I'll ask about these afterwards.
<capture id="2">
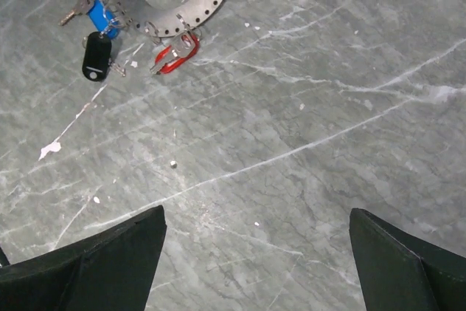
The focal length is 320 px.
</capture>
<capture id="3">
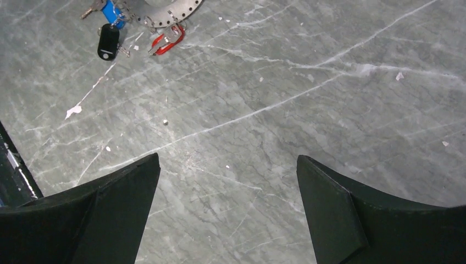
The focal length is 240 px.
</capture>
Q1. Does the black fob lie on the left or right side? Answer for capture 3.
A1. left

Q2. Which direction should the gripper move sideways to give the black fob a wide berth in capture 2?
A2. right

